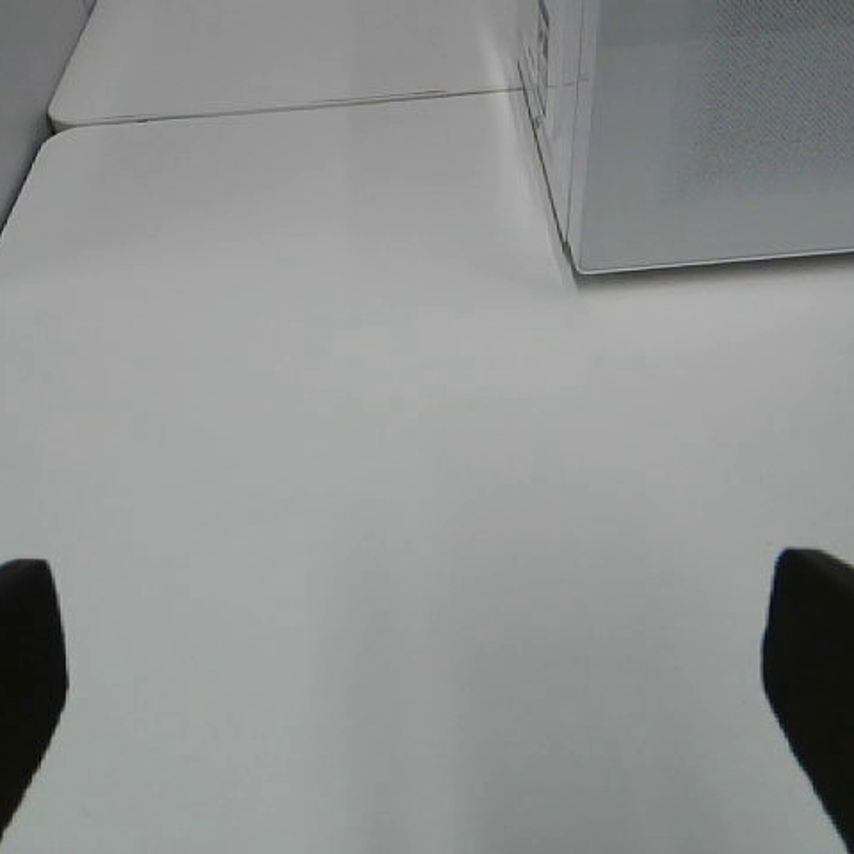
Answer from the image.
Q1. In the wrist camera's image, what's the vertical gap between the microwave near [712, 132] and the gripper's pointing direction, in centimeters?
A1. 3.6 up

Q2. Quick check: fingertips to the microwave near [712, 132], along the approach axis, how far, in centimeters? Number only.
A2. 34.7

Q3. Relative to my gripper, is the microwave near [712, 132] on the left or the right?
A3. right

